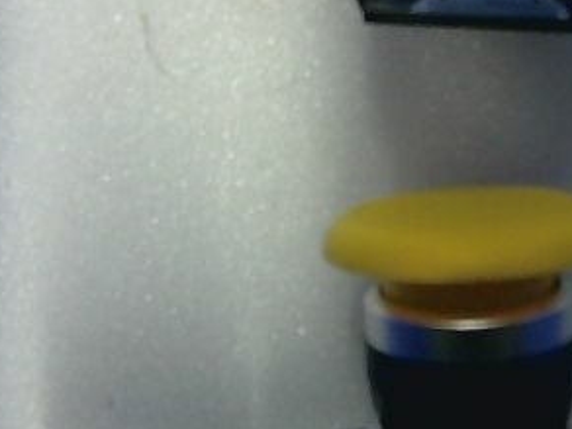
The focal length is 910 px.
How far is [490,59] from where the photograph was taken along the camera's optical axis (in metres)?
0.138

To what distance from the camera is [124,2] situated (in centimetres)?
14.4

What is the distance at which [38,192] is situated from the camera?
5.91 inches

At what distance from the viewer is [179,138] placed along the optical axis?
146 millimetres

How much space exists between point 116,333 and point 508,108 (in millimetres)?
72

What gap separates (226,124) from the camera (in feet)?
0.476

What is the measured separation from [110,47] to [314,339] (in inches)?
2.21

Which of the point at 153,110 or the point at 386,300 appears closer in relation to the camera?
the point at 386,300

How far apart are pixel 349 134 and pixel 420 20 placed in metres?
0.034

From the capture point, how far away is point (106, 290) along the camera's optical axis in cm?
15.2

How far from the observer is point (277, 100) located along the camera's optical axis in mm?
144

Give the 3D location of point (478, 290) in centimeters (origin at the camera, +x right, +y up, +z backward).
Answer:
(2.5, -1.0, -11.8)

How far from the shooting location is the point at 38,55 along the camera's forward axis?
14.7cm

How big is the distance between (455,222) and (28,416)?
7.8cm

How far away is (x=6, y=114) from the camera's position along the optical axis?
14.9 cm

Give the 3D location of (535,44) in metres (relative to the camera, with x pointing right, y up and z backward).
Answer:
(0.039, 0.027, -0.137)

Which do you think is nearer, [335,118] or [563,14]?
[563,14]

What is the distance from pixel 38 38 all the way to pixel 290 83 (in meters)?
0.039

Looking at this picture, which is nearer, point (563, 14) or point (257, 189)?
point (563, 14)

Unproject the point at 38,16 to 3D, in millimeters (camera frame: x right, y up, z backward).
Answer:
(-38, 31, -146)
